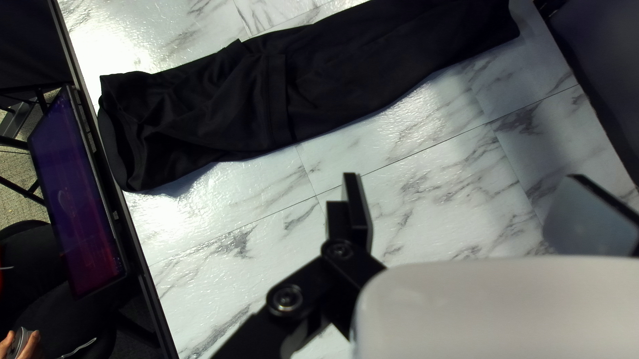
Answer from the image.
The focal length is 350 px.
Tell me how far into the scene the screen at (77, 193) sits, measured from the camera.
63.5 centimetres
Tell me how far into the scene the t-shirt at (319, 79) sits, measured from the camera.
59.0 centimetres
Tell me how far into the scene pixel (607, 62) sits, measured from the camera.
53.0 centimetres
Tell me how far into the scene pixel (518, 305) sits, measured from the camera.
6.9 centimetres
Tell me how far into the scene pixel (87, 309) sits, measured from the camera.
85.5 centimetres
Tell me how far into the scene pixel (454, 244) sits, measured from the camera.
55.3 centimetres
